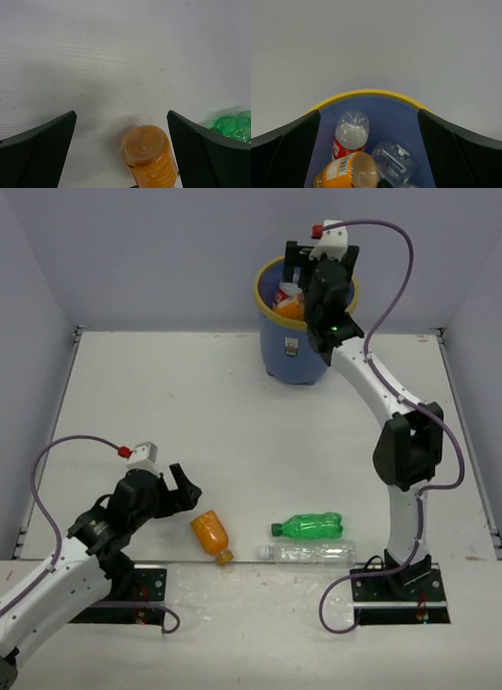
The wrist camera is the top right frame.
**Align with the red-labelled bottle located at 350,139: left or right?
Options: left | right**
left

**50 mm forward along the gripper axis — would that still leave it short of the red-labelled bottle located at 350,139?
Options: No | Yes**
No

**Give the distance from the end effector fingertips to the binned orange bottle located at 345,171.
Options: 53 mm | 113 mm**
113 mm

